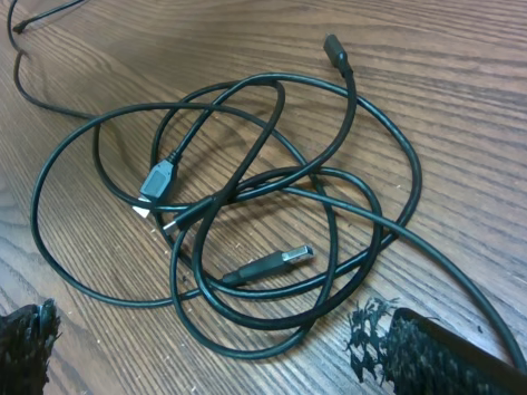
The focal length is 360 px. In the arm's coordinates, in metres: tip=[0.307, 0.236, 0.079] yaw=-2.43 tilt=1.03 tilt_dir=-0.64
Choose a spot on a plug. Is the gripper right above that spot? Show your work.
Plug: pixel (277, 262)
Spot straight below the gripper: (292, 365)
Gap right in the image ≈ -0.001 m
Gap up in the image ≈ 0.047 m
Image right, in the arm's axes = (cos(yaw), sin(yaw)) = (cos(-2.43), sin(-2.43)) = (-0.757, -0.653)
Image up, in the arm's axes = (-sin(yaw), cos(yaw)) = (0.653, -0.757)
Move = gap right × image right + gap up × image up = -0.001 × (-0.757, -0.653) + 0.047 × (0.653, -0.757) = (0.031, -0.035) m
Goal = tip + move = (0.307, 0.236) + (0.031, -0.035) = (0.338, 0.201) m
Length of the move = √(0.031² + (-0.035)²) = 0.047 m
Lined up (within 0.02 m)? 0.047 ≥ 0.02, so no
